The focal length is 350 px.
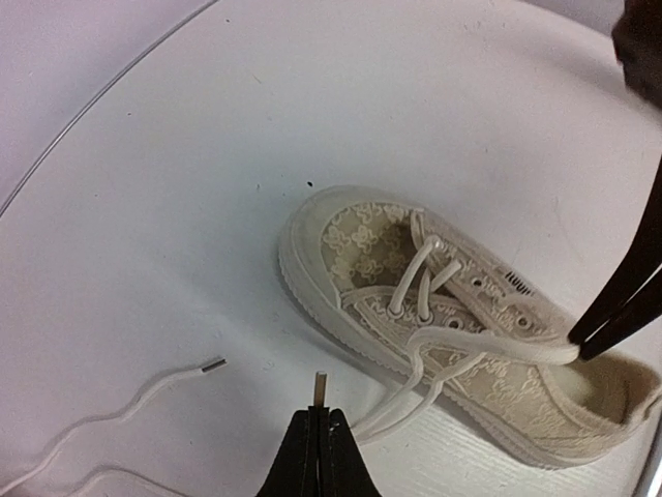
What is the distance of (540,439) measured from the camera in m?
0.129

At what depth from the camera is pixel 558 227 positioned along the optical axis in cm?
23.4

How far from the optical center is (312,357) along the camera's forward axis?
0.218 m

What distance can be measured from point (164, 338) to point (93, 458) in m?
0.120

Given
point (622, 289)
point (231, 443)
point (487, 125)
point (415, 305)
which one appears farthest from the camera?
point (487, 125)

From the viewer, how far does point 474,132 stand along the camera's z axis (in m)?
0.285

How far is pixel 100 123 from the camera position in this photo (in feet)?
1.215

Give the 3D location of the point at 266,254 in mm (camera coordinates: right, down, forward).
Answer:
(-41, 9, 256)

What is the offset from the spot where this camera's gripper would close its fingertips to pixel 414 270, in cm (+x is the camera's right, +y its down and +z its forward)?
(4.7, -3.7, 8.2)

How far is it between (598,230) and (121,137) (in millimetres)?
486

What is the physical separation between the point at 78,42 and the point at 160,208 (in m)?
0.380

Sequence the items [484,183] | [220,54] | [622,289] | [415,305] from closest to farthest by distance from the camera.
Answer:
1. [622,289]
2. [415,305]
3. [484,183]
4. [220,54]

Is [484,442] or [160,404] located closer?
[484,442]

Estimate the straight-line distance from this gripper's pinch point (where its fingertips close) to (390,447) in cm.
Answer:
12.4

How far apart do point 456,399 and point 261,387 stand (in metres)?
0.121

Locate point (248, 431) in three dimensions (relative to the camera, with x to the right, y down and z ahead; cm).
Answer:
(-4.7, 12.1, 20.1)

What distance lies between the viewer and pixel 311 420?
3.27 inches

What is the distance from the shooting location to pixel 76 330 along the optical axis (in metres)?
0.247

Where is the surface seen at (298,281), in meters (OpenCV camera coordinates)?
(-0.014, 0.023, 0.202)

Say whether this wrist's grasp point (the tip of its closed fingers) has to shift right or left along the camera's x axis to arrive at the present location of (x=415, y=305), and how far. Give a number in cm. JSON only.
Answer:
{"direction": "right", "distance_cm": 4.7}

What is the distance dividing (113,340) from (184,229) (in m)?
0.109

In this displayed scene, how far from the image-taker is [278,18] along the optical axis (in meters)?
0.417

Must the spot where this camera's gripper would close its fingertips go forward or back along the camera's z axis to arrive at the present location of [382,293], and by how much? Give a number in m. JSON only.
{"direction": "forward", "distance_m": 0.086}

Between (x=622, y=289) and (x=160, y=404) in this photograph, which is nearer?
(x=622, y=289)

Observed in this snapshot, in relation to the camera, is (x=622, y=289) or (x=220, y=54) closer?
(x=622, y=289)

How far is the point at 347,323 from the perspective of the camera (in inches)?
7.24

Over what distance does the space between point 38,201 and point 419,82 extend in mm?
455
